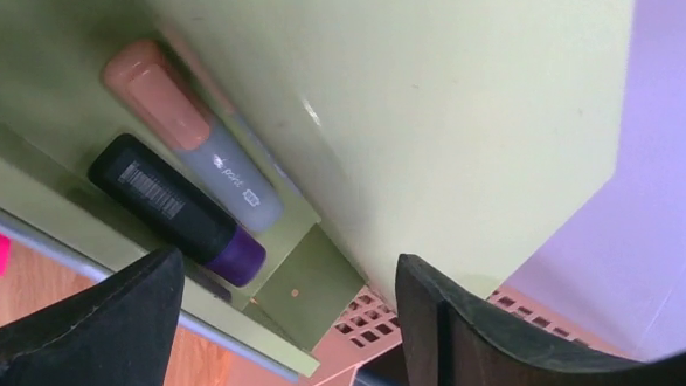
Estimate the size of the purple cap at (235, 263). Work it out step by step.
Real size ≈ 2.4 cm
Endpoints: (224, 277), (254, 240)
Size in pixels = √((254 - 224)² + (277 - 240)²) = 48 px
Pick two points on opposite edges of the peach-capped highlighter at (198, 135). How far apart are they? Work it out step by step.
Real size ≈ 2.2 cm
Endpoints: (177, 156), (216, 118)
Size in pixels = √((216 - 177)² + (156 - 118)²) = 54 px
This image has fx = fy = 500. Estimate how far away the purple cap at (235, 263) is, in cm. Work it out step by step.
Distance from the camera = focal length · real size / size in pixels = 500 · 2.4 / 48 = 25.0 cm
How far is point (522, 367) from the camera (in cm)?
6.1
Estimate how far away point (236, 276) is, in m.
0.257
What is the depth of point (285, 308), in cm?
28.4
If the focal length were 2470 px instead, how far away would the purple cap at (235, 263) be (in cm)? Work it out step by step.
Distance from the camera = focal length · real size / size in pixels = 2470 · 2.4 / 48 = 123.5 cm
